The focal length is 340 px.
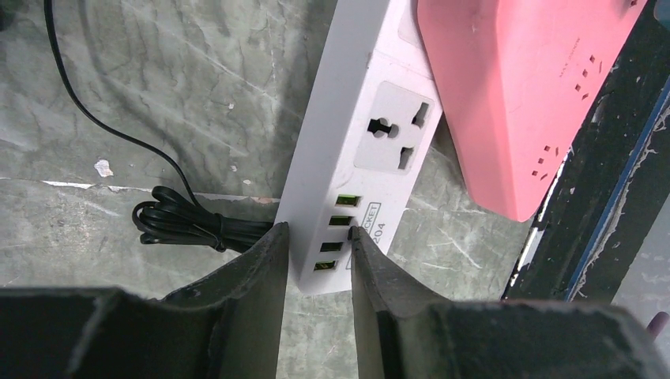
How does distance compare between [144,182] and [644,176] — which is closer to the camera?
[144,182]

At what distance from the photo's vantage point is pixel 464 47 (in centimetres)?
11.4

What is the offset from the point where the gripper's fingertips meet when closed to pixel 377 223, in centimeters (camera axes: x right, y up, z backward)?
(2.6, 0.3, -0.5)

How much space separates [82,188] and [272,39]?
104mm

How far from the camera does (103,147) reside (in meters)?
0.143

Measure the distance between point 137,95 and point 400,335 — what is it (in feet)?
0.470

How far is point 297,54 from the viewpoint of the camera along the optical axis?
0.498ft

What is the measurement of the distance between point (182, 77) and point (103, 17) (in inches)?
1.29

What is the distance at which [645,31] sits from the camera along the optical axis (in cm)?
20.2

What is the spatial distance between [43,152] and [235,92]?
8.1 cm

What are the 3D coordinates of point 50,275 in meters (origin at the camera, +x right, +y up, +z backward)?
(-0.130, -0.039, -0.155)

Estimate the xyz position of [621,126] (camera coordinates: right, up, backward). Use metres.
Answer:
(0.191, 0.043, -0.224)

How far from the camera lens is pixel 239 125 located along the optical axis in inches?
6.13

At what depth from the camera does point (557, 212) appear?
23.6cm

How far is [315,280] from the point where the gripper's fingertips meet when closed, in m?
0.022

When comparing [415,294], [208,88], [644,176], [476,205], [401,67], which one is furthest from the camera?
[644,176]

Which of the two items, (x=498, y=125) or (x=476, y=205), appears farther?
(x=476, y=205)

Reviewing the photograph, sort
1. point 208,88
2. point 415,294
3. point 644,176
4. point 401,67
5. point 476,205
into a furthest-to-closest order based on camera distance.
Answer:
point 644,176
point 476,205
point 208,88
point 401,67
point 415,294

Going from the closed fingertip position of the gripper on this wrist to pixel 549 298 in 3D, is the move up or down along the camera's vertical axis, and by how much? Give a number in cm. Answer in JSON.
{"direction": "down", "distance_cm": 6.7}

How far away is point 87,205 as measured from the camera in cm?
14.9

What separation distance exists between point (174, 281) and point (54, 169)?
7.3 cm

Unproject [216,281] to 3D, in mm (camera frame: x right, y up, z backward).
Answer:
(-29, -22, -85)

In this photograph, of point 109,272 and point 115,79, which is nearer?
point 115,79

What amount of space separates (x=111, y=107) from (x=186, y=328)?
0.425 feet

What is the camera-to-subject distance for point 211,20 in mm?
138

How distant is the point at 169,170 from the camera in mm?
154

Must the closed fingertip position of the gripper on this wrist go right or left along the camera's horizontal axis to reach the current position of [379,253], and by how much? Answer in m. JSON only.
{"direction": "right", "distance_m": 0.020}
